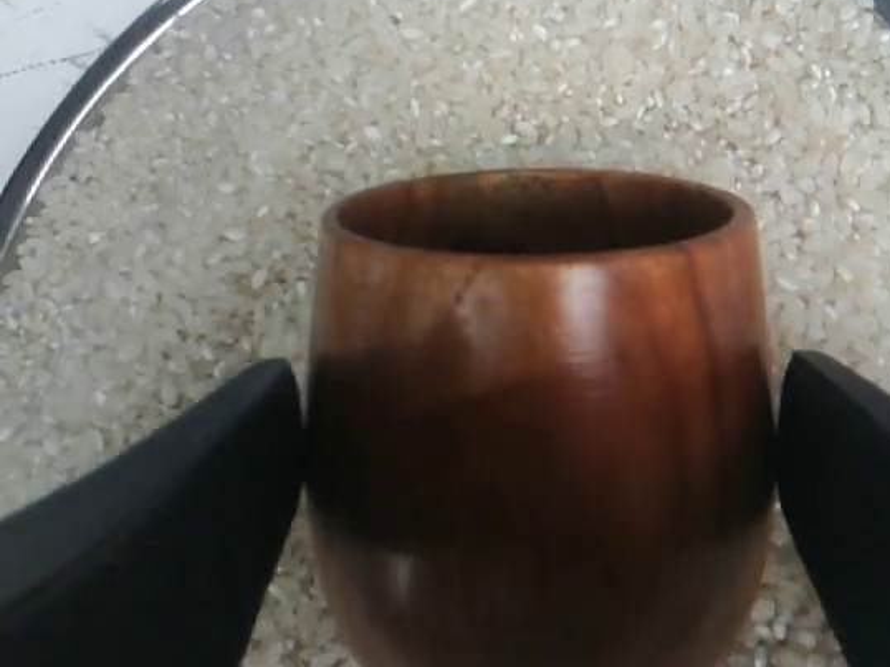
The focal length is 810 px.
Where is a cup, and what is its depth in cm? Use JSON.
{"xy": [538, 371], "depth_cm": 9.1}
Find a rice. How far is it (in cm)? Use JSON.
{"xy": [546, 38], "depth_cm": 17.3}
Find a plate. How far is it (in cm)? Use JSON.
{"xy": [100, 71], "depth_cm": 20.2}
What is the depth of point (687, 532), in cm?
9.6
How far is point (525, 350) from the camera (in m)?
0.091
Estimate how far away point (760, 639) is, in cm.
13.5
